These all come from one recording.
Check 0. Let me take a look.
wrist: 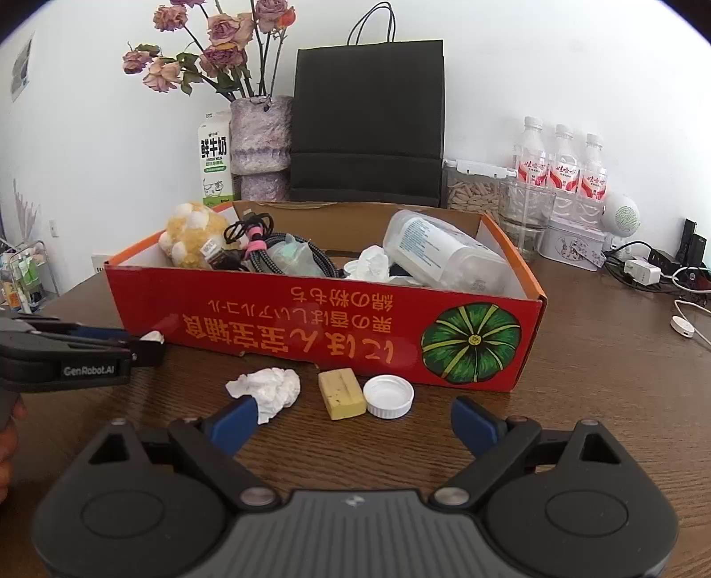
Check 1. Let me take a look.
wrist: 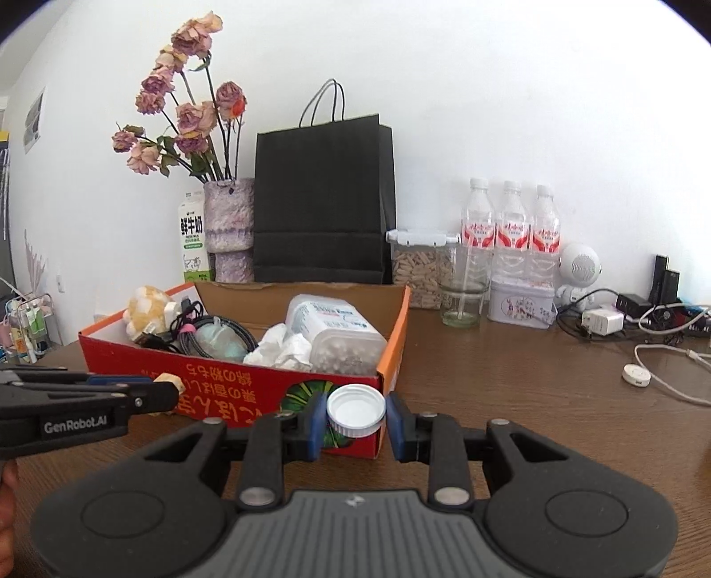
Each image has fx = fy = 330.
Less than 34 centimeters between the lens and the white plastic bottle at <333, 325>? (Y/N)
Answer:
Y
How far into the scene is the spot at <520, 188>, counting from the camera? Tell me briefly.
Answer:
About 50.1 centimeters.
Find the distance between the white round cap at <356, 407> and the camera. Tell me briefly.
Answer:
I'd say 13.5 centimeters.
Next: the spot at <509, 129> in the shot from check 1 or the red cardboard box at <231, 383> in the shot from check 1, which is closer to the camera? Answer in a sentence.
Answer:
It looks like the red cardboard box at <231, 383> in the shot from check 1 is nearer.
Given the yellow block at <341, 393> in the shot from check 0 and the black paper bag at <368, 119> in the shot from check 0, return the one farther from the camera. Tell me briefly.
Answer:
The black paper bag is the farther one.
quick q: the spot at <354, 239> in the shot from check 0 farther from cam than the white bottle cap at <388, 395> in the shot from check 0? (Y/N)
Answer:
Y
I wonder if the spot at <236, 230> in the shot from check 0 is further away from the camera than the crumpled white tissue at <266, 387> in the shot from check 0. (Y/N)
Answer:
Y
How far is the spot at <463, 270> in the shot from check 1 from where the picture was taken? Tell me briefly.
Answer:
I'd estimate 47.6 centimeters.
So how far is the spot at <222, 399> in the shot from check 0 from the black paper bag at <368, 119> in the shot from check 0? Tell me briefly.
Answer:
Somewhere around 45.6 centimeters.
